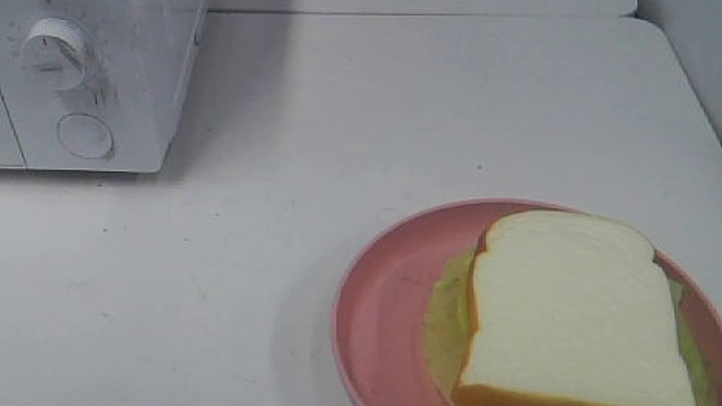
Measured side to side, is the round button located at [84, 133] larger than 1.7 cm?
Yes
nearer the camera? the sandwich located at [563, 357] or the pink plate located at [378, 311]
The sandwich
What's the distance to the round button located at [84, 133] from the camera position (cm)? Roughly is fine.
50 cm
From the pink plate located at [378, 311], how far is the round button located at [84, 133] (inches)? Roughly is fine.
9 in
